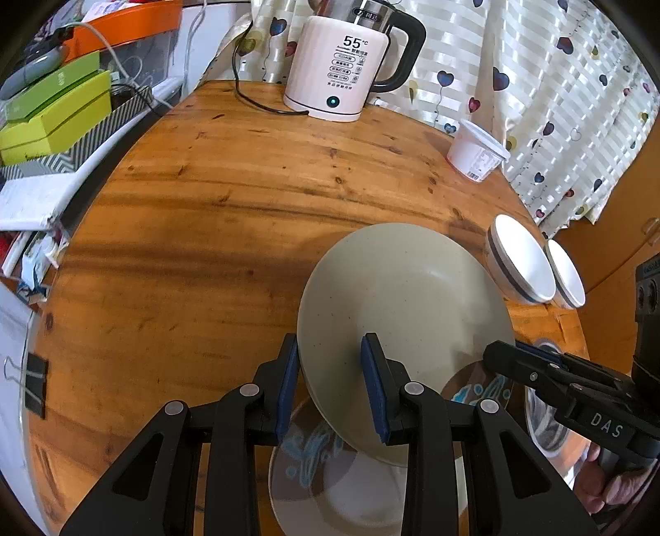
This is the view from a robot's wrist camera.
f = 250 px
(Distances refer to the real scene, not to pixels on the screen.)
The segment joining the point at [375, 345] and the point at [358, 324] has a length of 0.028 meters.
The z-distance from the camera to the point at [421, 466] is 0.047 meters.
Looking through the camera, the point at [358, 324] is about 0.135 meters away.
Of the point at [244, 248] and the point at [465, 346], the one nearer the lens is the point at [465, 346].
